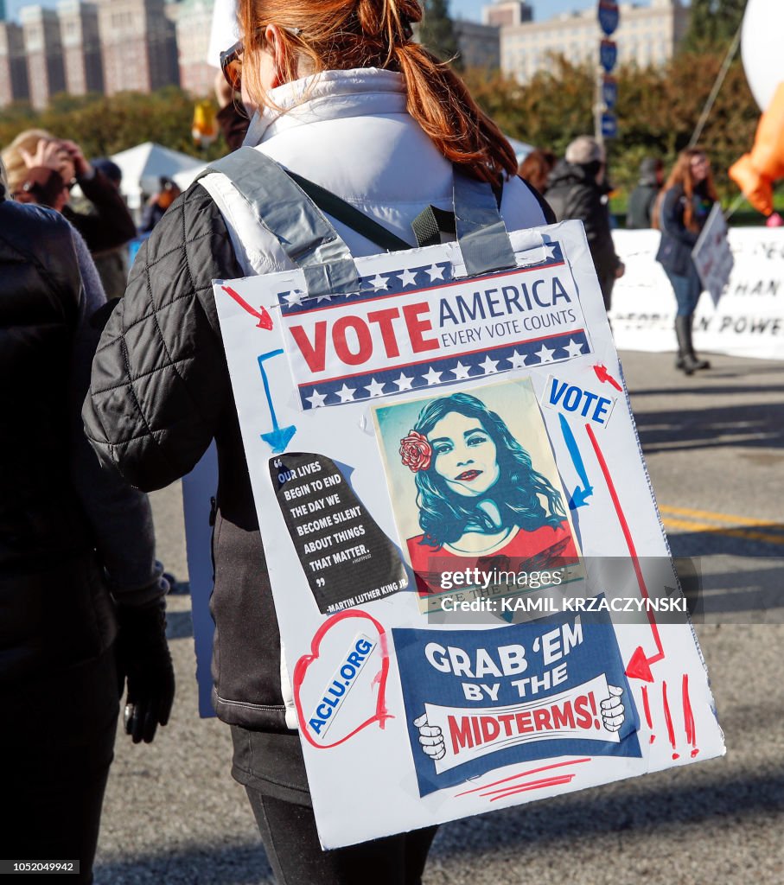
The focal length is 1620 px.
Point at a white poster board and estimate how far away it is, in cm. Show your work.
Location: (458, 537)
Opposite edges: (387, 257), (529, 798)
Size in the image = sqrt((529 - 387)**2 + (798 - 257)**2) = 559 px
Real size ~ 70.9 cm
Depth = focal length * real size / size in the image = 1620 * 70.9 / 559 = 205.5 cm
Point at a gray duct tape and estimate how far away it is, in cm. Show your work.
Location: (291, 220)
Opposite edges: (232, 153), (353, 291)
Size in the image = sqrt((353 - 232)**2 + (291 - 153)**2) = 184 px
Real size ~ 23.2 cm
Depth = focal length * real size / size in the image = 1620 * 23.2 / 184 = 204.3 cm
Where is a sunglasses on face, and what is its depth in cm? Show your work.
Location: (236, 59)
Opposite edges: (223, 73), (298, 28)
Size in the image = sqrt((298 - 223)**2 + (73 - 28)**2) = 87 px
Real size ~ 12.3 cm
Depth = focal length * real size / size in the image = 1620 * 12.3 / 87 = 229.0 cm
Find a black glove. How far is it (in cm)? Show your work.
Location: (145, 667)
Opposite edges: (142, 607), (149, 741)
Size in the image = sqrt((149 - 142)**2 + (741 - 607)**2) = 134 px
Real size ~ 21.1 cm
Depth = focal length * real size / size in the image = 1620 * 21.1 / 134 = 255.1 cm
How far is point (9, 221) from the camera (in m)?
2.258
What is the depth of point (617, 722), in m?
2.074
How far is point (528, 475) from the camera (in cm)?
208.8
